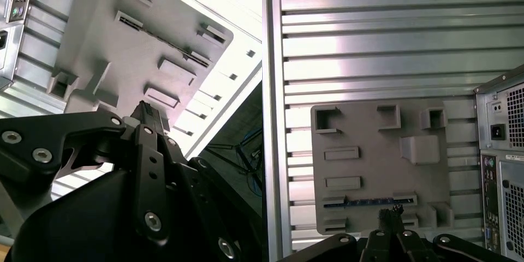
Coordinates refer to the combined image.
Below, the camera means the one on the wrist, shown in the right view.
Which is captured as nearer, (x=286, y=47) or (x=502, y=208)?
(x=502, y=208)

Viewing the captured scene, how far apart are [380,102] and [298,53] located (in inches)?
6.33

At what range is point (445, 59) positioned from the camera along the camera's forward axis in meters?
0.38

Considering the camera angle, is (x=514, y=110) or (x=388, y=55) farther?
(x=388, y=55)

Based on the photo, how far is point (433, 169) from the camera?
35.8cm

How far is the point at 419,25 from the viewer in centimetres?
37.4

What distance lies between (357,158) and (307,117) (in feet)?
0.36

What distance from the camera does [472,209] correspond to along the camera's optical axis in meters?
0.37

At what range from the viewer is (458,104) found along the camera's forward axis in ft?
1.23

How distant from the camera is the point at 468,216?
0.37 meters

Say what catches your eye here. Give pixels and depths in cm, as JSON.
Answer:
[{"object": "ram", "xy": [365, 202], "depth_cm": 33.1}]

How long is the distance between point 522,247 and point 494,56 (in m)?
0.29

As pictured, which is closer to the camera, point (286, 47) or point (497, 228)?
point (497, 228)

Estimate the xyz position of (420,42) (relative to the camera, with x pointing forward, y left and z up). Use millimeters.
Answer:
(372, -47, 150)

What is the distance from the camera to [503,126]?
31.9 cm

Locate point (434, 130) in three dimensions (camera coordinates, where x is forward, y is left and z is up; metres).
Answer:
(0.363, -0.068, 0.000)

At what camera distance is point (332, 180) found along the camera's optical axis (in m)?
0.33

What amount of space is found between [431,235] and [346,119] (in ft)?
0.76
